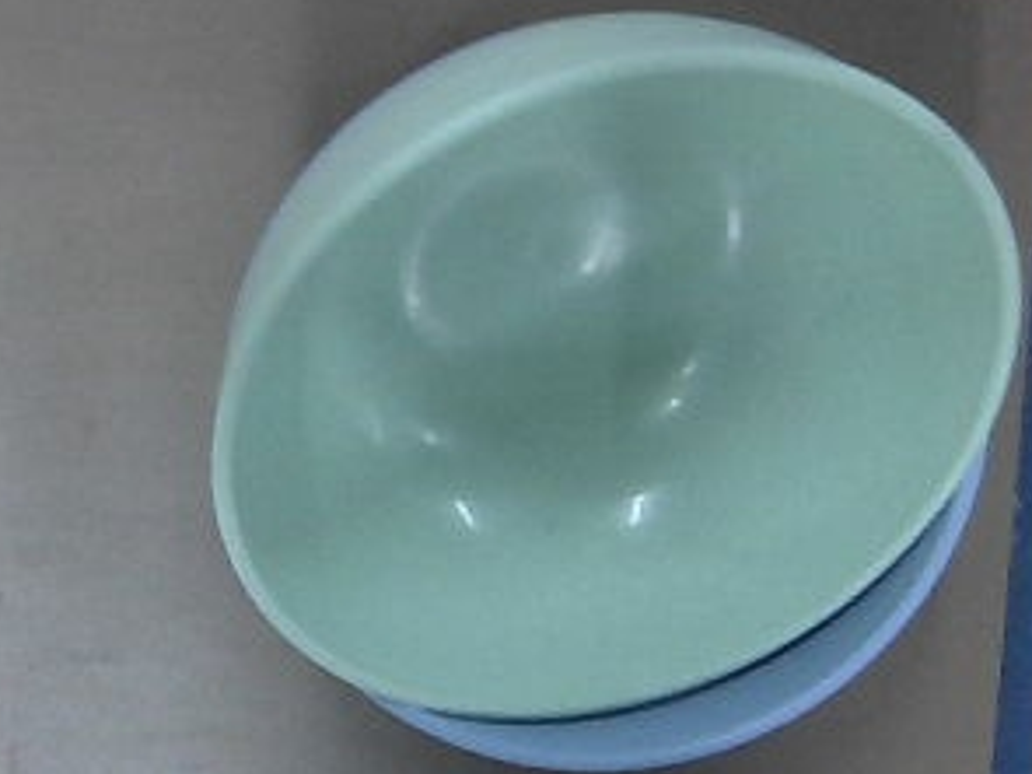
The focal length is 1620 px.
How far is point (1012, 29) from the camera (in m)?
0.334
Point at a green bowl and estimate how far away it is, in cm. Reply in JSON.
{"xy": [627, 327], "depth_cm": 32.6}
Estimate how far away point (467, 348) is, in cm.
32.4
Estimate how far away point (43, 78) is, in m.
0.327
